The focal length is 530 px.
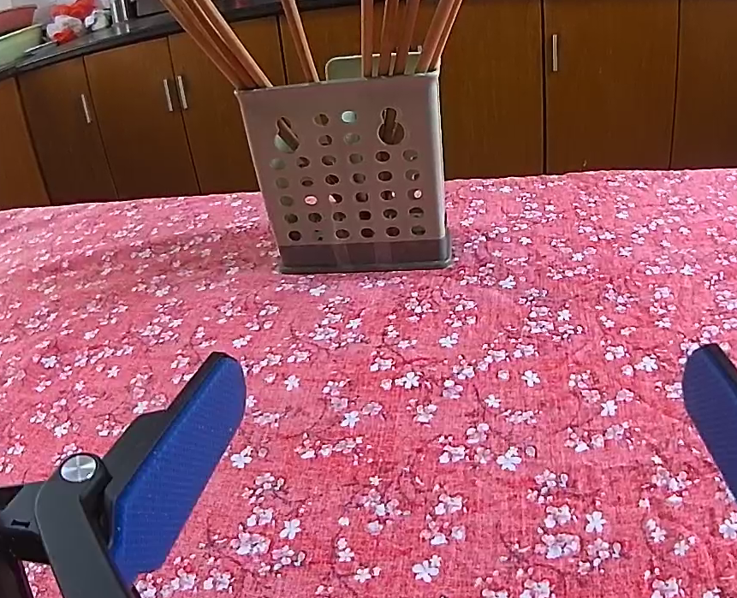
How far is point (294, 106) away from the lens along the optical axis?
1.032 feet

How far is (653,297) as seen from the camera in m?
0.308

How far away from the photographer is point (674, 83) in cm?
126.8

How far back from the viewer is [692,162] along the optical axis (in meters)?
1.411

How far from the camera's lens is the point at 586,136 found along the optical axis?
1.421 meters

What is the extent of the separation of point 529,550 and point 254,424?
152 mm

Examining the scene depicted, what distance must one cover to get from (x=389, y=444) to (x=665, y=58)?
4.883 ft

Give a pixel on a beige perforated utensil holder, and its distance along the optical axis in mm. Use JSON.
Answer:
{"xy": [356, 177], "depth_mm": 346}

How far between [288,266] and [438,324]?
13.5 cm

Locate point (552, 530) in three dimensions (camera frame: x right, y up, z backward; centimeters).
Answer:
(7.2, -10.2, -20.1)

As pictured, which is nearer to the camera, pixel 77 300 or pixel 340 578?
pixel 340 578

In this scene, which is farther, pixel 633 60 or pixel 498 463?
pixel 633 60

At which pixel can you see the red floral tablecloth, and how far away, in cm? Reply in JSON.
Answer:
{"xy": [596, 331], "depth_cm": 29.4}

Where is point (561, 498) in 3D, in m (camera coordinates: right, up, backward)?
(0.080, -0.092, -0.212)

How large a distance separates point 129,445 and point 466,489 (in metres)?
0.176

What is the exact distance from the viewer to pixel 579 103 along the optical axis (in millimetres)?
1364

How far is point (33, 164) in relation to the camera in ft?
5.796

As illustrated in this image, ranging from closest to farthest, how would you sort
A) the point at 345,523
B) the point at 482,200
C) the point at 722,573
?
the point at 722,573 < the point at 345,523 < the point at 482,200

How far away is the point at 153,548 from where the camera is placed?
0.078 metres
